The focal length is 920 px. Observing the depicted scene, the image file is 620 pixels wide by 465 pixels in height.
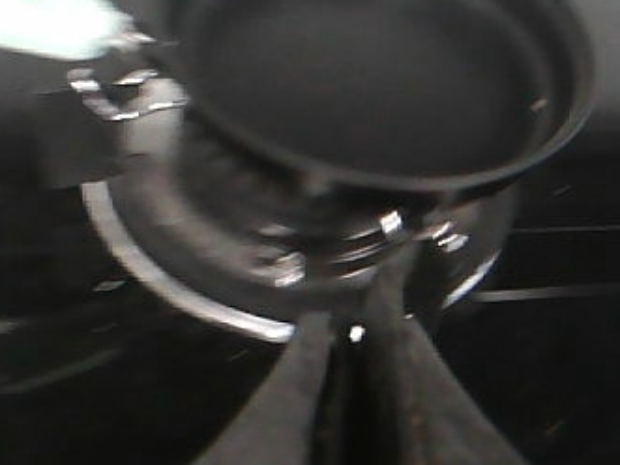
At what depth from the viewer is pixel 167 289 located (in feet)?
1.165

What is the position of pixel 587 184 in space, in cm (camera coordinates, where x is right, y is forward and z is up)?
(12.7, 41.5, 2.2)

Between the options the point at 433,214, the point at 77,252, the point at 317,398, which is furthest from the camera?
the point at 77,252

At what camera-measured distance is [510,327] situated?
14.27 inches

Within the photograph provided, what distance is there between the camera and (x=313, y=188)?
0.291 meters

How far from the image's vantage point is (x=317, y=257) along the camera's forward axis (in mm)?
354

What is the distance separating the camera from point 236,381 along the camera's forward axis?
1.100ft

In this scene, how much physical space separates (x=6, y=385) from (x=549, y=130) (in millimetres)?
208

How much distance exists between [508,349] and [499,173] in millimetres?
97

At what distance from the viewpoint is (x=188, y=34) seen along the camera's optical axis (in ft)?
1.138

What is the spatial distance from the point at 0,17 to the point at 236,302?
0.133 meters

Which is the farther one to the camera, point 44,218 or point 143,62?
point 44,218

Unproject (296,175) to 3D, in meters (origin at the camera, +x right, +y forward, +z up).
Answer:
(-0.004, 0.287, 0.018)

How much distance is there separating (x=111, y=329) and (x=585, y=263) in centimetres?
19.5

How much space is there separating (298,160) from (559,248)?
15.7cm

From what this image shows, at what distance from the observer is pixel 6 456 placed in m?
0.312

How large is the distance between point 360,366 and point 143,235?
25.6 cm

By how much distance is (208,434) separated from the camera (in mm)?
321

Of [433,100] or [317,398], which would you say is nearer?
[317,398]

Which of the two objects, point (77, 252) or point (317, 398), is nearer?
point (317, 398)

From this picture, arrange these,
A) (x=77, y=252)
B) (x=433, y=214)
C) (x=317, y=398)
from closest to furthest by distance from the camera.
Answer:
(x=317, y=398) < (x=433, y=214) < (x=77, y=252)

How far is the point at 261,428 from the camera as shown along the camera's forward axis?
3.61 inches

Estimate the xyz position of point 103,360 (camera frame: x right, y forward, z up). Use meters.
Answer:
(-0.073, 0.336, -0.045)
